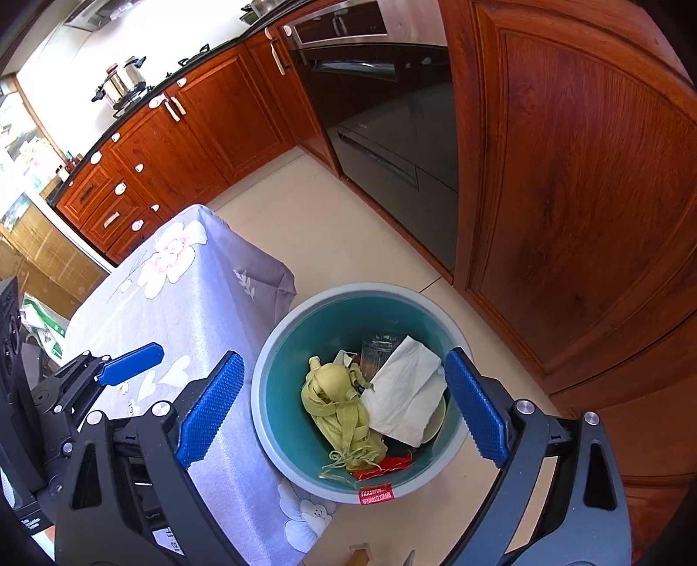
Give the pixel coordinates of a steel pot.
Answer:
(124, 80)

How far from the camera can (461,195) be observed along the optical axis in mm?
382

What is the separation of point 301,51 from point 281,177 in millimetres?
800

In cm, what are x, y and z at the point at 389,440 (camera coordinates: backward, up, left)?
(-31.5, -22.0, -6.1)

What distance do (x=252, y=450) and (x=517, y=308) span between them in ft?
1.540

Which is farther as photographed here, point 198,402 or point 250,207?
point 250,207

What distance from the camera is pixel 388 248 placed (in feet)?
2.788

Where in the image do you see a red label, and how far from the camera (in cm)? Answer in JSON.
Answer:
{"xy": [375, 495], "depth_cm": 17.7}

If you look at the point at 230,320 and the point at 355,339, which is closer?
the point at 230,320

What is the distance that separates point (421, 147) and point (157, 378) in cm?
52.1

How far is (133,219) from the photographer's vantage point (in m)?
1.047

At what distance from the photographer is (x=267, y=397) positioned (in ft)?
0.889

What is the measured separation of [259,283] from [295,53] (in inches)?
24.90

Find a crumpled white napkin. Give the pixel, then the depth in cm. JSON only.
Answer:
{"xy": [404, 392], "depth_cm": 31.2}

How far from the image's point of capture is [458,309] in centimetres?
66.5

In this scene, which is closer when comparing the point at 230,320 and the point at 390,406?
the point at 390,406

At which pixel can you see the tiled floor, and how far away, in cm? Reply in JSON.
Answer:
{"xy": [348, 209], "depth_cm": 99.5}

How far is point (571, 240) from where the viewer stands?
8.85 inches

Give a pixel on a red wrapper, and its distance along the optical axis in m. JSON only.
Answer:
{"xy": [392, 463], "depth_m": 0.258}

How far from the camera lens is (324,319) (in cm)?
32.5

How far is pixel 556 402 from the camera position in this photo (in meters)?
0.394

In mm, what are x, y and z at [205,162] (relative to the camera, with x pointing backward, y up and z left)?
(-1100, 578, 683)

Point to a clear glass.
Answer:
[379,348]
